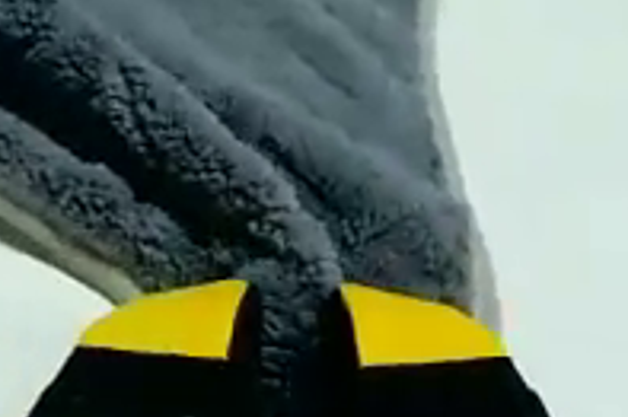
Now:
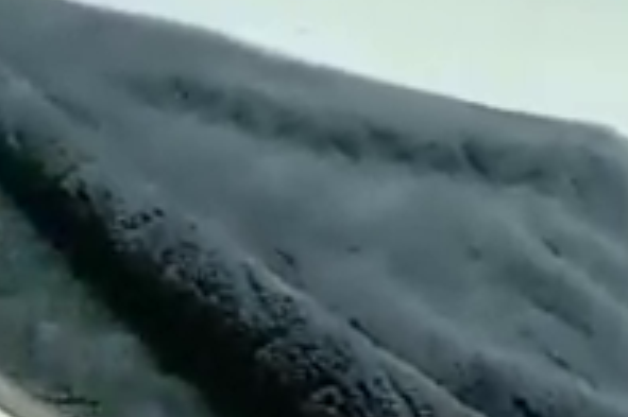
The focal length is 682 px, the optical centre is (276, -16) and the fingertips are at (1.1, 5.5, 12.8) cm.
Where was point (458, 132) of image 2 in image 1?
out of view
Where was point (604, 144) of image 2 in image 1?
out of view
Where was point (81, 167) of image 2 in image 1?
out of view
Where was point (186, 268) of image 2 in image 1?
out of view
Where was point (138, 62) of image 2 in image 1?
out of view
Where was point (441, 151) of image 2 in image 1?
out of view
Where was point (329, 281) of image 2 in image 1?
out of view
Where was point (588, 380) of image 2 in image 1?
[346, 132]
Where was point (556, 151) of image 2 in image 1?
out of view
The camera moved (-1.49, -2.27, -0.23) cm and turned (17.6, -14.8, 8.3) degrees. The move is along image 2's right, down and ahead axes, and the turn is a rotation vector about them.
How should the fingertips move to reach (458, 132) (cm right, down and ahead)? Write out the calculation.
Same point in image 1: out of view, so can't triangulate
Depth ≈ 29.2 cm
Right of the camera ≈ 8.1 cm
Down from the camera ≈ 6.6 cm
Offset = (right, down, depth) − fingertips = (8.1, 6.6, 29.2) − (1.1, 5.5, 12.8) = (7.0, 1.1, 16.4) cm
Between the fingers? no
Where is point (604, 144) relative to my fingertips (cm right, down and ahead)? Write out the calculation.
Same point in image 1: out of view, so can't triangulate
Depth ≈ 28.5 cm
Right of the camera ≈ 15.2 cm
Down from the camera ≈ 7.5 cm
Offset = (right, down, depth) − fingertips = (15.2, 7.5, 28.5) − (1.1, 5.5, 12.8) = (14.1, 2.0, 15.7) cm
Between the fingers? no
